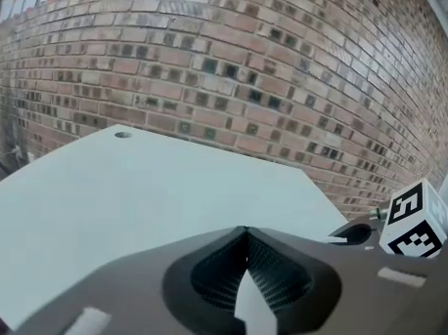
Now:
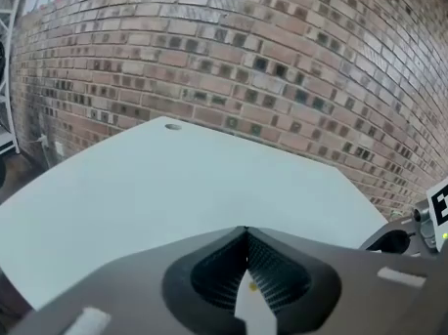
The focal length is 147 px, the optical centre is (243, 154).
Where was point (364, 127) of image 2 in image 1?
[329, 125]
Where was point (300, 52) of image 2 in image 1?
[252, 50]
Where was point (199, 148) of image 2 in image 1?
[139, 156]
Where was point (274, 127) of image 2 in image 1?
[229, 130]
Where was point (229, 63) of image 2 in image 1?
[178, 67]
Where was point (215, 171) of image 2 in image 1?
[145, 179]
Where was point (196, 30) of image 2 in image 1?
[146, 37]
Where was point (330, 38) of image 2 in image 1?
[284, 33]
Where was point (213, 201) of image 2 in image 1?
[128, 209]
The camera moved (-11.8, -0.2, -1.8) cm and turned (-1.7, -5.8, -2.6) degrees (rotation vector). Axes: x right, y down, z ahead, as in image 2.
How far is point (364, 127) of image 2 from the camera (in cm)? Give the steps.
In image 1: (329, 125)
Lens distortion: too large to triangulate
Estimated depth ~ 56.6 cm
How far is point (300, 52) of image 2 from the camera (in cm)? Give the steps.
In image 1: (252, 50)
Lens distortion: too large to triangulate
Estimated depth ~ 45.6 cm
